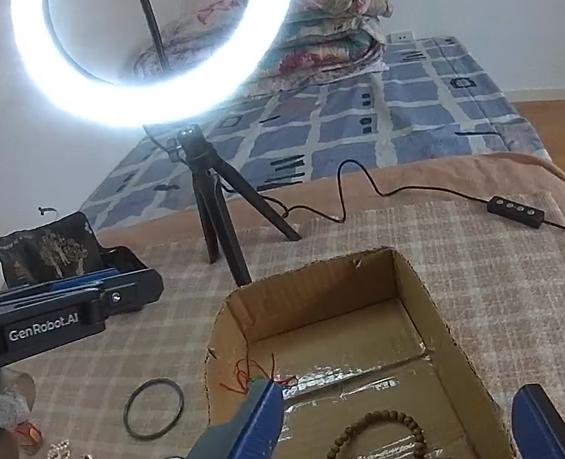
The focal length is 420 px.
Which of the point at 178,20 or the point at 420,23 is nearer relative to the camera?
the point at 178,20

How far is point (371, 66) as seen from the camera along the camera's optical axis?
1.140 metres

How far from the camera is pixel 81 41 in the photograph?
3.283ft

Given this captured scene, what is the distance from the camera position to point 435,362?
30.4 centimetres

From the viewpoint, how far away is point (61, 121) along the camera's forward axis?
0.944 metres

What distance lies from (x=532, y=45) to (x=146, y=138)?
143.9cm

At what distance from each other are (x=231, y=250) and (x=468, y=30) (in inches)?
56.43

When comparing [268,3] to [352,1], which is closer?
[268,3]

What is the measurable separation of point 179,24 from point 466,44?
1051 millimetres

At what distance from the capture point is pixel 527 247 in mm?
387

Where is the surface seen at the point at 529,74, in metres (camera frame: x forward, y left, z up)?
(1.415, -0.944, 0.659)

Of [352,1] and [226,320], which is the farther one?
[352,1]

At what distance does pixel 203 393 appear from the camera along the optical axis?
376 millimetres

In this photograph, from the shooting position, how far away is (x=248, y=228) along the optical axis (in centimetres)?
58.5

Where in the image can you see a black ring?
[154,409]

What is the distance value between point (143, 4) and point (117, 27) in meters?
1.033

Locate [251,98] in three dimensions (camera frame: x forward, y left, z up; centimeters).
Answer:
(119.7, 10.3, 38.0)

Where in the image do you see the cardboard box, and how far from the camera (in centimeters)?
(438,360), 29.9 centimeters

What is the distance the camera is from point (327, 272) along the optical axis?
0.374 meters
